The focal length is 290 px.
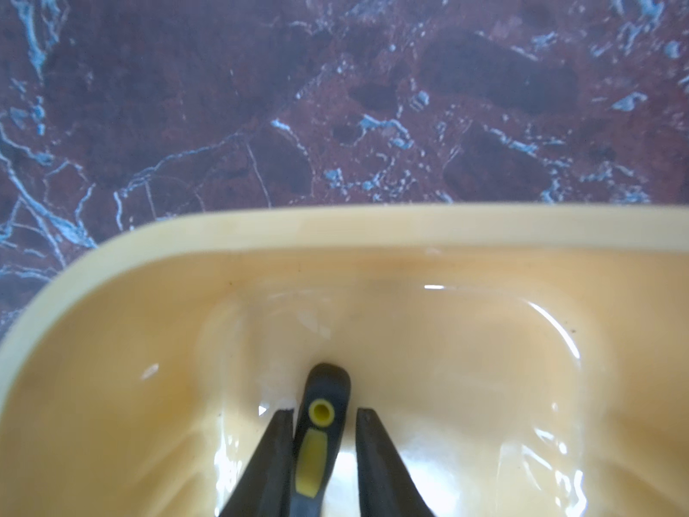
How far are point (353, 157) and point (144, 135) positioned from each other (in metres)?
0.084

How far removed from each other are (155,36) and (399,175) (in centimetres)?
10.9

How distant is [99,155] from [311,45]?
3.73 inches

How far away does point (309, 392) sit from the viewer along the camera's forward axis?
98 mm

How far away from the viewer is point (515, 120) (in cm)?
10.6

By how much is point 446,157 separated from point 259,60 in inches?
3.06

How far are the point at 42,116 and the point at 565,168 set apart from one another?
204 mm

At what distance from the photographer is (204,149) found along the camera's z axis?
11.0 centimetres

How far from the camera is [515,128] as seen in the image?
106 millimetres

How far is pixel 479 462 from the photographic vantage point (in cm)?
10.5

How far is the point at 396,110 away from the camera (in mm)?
107

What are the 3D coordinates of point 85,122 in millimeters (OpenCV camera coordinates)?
(-107, -52, 111)

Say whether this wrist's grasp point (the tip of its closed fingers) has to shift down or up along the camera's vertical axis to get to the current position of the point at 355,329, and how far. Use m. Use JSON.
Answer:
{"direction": "up", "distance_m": 0.026}

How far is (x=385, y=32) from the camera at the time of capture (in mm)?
106

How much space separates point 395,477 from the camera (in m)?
0.066

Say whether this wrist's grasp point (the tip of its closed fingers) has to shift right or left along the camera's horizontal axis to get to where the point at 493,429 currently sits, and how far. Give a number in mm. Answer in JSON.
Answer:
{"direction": "right", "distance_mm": 58}

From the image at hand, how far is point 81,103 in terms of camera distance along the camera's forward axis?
0.111 metres

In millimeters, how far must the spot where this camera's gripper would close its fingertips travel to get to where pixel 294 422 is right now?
16

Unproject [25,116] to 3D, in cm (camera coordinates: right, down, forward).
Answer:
(-13.5, -5.6, 11.2)

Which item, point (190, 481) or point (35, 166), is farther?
point (35, 166)

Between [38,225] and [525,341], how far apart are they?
195mm

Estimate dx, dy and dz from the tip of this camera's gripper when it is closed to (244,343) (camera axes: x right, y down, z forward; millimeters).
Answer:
(-30, -21, 9)

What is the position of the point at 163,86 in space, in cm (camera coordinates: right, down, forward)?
(-7.2, -6.4, 10.9)
